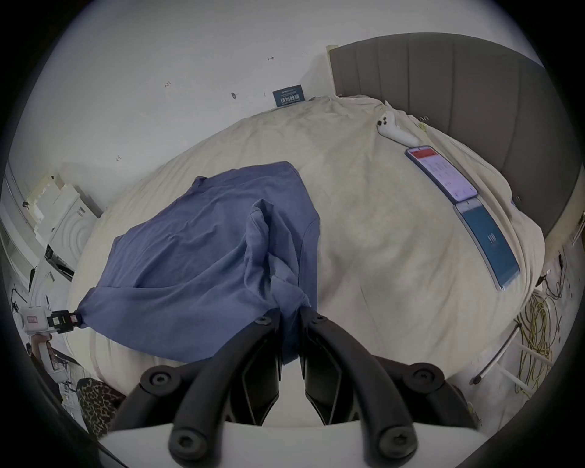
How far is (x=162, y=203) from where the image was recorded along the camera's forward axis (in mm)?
435

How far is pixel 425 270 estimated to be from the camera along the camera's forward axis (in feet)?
0.533

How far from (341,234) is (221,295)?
17.5 centimetres

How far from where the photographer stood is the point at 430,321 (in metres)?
0.130

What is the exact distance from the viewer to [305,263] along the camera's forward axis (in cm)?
19.9

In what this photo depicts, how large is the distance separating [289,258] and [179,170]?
678 millimetres

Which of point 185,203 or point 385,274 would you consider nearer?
point 385,274

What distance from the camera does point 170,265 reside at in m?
0.245

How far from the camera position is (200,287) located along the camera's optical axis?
0.210 m

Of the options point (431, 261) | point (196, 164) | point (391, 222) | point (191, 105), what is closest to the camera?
point (431, 261)

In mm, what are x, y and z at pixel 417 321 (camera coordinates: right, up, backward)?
(131, -92, -135)

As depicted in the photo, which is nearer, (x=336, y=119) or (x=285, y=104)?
(x=336, y=119)

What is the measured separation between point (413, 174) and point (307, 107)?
2.075 feet

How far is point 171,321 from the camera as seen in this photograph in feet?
0.597

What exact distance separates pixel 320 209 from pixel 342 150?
17.2 centimetres

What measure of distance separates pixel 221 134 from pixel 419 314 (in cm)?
100.0

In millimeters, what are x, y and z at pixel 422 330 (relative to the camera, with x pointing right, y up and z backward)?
(135, -99, -128)

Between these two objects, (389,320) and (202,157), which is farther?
(202,157)

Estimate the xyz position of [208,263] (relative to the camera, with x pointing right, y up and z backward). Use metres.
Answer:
(-0.125, -0.043, -0.234)

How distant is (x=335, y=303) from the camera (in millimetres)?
175

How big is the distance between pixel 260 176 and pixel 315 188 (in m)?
0.112

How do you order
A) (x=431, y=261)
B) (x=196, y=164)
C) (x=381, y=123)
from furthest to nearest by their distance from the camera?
(x=196, y=164) > (x=381, y=123) > (x=431, y=261)

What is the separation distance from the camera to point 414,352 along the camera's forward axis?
11.8cm
